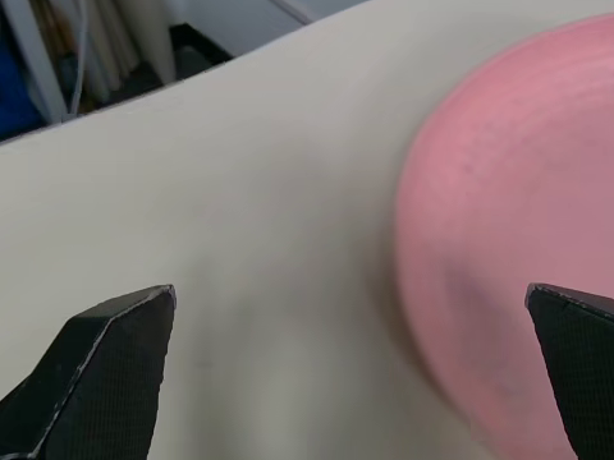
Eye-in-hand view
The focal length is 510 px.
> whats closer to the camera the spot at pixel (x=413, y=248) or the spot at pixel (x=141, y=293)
The spot at pixel (x=141, y=293)
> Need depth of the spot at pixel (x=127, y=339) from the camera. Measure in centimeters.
8 cm
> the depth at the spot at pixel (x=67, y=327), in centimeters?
7 cm
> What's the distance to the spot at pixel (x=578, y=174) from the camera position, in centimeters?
19 cm
